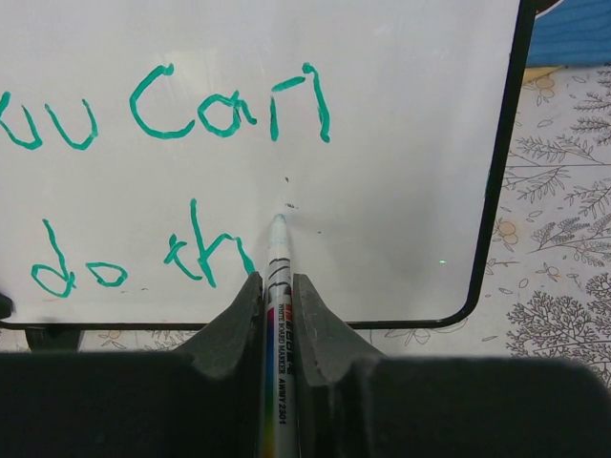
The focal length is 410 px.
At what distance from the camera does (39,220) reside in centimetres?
21.0

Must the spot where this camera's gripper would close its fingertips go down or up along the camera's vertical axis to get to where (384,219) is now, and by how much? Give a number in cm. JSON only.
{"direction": "up", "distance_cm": 2.4}

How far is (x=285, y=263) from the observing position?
15.7 centimetres

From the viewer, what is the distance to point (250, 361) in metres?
0.081

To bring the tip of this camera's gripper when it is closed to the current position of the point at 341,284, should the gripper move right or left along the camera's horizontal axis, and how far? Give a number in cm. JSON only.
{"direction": "right", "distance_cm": 2.8}

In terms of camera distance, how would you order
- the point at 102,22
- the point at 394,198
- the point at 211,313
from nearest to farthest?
the point at 102,22, the point at 394,198, the point at 211,313

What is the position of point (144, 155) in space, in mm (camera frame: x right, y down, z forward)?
(-75, -34, 188)

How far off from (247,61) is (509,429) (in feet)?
0.529

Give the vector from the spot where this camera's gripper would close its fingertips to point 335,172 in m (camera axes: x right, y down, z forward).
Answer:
(0.022, -0.046, 0.040)

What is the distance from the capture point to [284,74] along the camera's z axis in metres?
0.167

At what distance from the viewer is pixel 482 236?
20.3 centimetres

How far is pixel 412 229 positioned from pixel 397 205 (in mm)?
16

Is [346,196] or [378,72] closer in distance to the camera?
[378,72]

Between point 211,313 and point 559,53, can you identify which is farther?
point 559,53

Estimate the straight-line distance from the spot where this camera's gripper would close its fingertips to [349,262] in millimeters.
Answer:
74

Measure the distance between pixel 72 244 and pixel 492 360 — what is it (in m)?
0.231

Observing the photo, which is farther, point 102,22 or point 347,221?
point 347,221

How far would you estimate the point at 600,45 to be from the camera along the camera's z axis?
315 millimetres

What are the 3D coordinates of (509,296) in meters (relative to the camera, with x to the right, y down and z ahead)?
(0.123, 0.041, 0.255)

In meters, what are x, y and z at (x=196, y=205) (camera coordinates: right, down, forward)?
(-0.054, -0.011, 0.201)

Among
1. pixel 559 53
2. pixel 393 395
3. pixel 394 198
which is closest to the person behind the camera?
pixel 393 395

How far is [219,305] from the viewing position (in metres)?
0.235

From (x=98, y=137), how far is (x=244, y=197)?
0.072 metres

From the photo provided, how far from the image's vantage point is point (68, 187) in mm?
199

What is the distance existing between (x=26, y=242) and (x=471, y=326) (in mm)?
259

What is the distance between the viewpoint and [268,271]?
155 mm

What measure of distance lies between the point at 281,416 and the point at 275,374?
12mm
